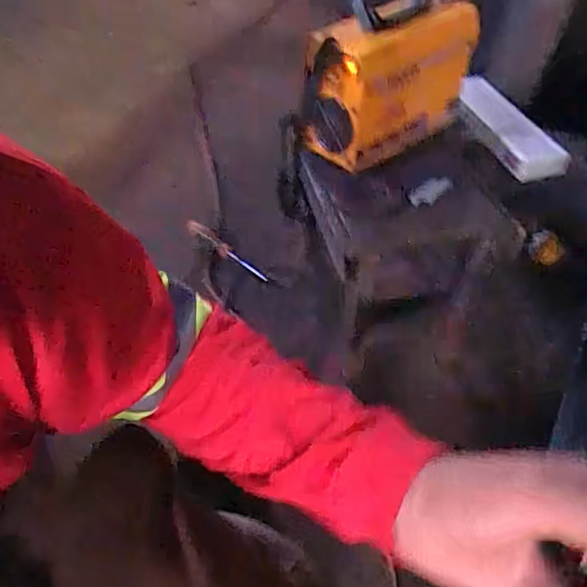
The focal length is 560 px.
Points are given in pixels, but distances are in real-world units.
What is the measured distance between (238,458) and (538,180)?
2.920 ft

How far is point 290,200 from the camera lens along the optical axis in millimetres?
1075

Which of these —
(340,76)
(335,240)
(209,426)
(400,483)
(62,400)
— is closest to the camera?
(62,400)

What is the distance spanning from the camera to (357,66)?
0.766 meters

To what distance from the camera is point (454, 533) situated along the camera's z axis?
258 millimetres

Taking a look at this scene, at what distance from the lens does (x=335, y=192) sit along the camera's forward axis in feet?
3.125

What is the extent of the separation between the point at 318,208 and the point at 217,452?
27.19 inches

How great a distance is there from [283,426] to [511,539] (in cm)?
12.9

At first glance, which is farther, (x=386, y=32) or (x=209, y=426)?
(x=386, y=32)

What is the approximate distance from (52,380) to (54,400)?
1.6 cm

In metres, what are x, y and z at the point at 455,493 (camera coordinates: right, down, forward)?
(0.072, 0.089, 0.256)

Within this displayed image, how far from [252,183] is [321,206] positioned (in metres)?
0.184

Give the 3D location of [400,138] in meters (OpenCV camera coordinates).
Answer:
(0.163, -0.239, 0.888)

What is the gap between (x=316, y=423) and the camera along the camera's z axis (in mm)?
315

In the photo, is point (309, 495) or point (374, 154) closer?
point (309, 495)

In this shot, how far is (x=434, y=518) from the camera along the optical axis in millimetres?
262

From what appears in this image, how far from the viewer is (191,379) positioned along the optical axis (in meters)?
0.366

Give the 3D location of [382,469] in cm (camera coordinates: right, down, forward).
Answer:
(4.6, 9.2, 29.7)

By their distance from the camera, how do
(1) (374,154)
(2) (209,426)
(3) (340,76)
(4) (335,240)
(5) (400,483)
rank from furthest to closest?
(4) (335,240) > (1) (374,154) > (3) (340,76) > (2) (209,426) > (5) (400,483)

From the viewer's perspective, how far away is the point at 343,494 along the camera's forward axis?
29.9cm

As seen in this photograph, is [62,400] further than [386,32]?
No

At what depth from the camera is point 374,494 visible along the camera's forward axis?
0.970 feet

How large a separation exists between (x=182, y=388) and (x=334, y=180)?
0.640 meters
